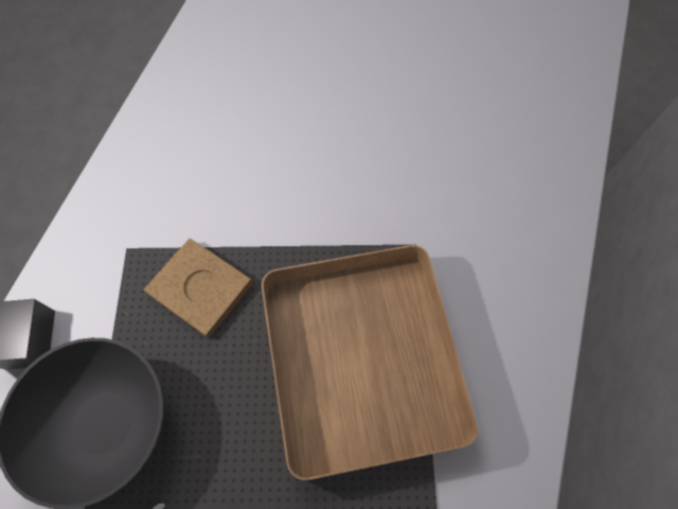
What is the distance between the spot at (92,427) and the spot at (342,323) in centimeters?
25.4
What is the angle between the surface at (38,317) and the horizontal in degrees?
90
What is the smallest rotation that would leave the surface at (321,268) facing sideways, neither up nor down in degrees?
1
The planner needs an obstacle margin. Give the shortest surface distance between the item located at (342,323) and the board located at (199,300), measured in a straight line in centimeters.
1.7
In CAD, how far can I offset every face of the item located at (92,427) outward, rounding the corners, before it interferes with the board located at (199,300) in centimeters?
5.6
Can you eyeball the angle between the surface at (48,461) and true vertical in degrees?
44
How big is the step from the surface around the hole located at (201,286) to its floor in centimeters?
0.3
